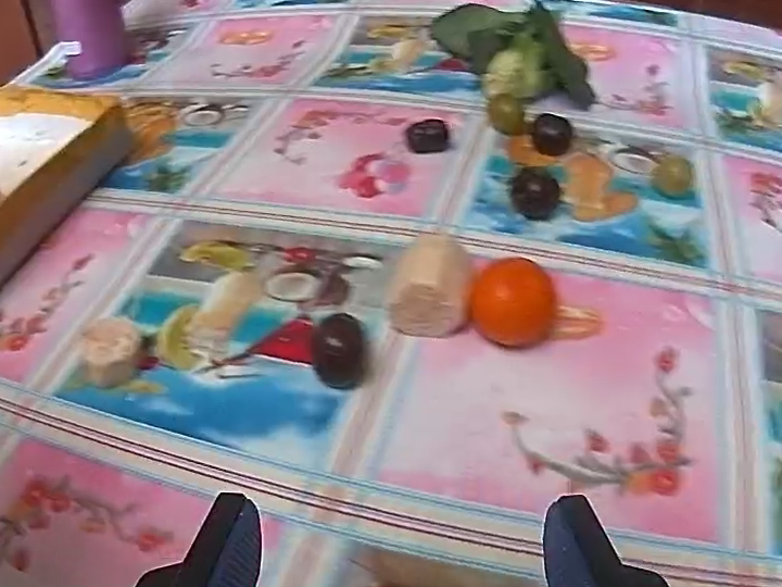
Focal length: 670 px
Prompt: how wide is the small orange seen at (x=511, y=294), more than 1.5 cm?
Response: yes

